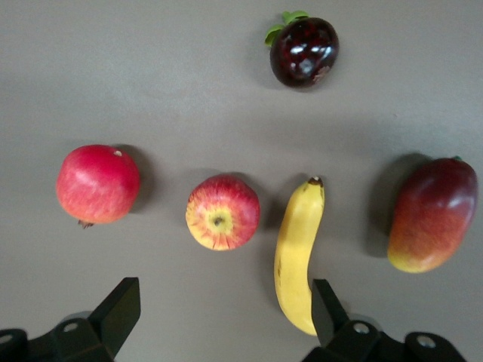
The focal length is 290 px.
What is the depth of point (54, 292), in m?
0.376
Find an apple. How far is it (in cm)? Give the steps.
Pixel: (223, 212)
Edges: (205, 247), (239, 179)
Size in the image = sqrt((239 - 205)**2 + (247 - 179)**2) = 76 px
Actual size ~ 7.2 cm
Distance from the camera = focal length * actual size / size in the image = 290 * 7.2 / 76 = 27.5 cm
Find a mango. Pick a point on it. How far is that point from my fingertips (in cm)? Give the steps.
Where the fingertips would meet: pixel (225, 294), depth ~ 16.4 cm
Mango: pixel (432, 214), depth ~ 26.4 cm
Forward = object depth - fingertip depth = 26.4 - 16.4 = 10.0 cm
Right of the fingertips ~ 18.2 cm
Down from the fingertips ~ -3.5 cm
Total distance = sqrt(forward**2 + right**2 + down**2) = sqrt(10.0**2 + 18.2**2 + (-3.5)**2) = 21.1 cm
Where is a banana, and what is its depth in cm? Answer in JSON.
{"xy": [298, 255], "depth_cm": 30.3}
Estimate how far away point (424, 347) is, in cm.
9.3
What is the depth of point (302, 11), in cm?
27.8
